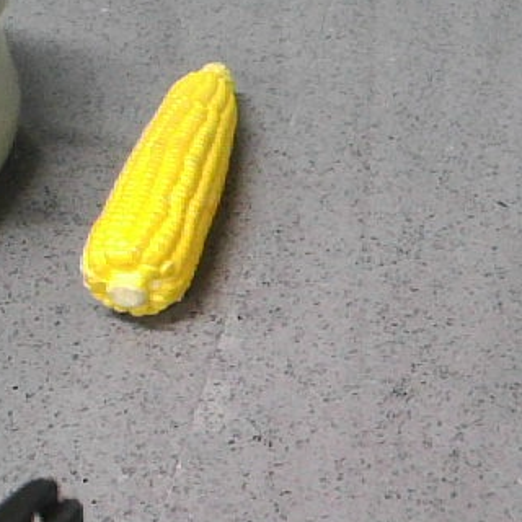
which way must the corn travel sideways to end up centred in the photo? right
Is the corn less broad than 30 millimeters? no
